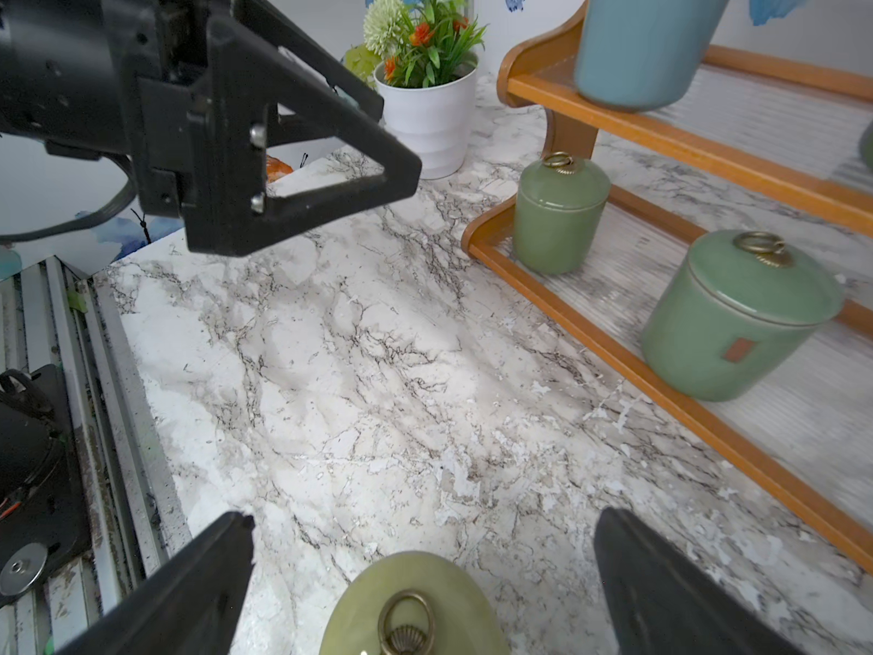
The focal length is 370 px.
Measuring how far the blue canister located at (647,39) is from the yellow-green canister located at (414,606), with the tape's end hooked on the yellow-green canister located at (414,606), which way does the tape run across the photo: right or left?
right
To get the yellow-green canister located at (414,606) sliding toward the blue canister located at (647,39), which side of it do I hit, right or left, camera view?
left
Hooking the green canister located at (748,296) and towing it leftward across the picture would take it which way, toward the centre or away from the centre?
toward the centre
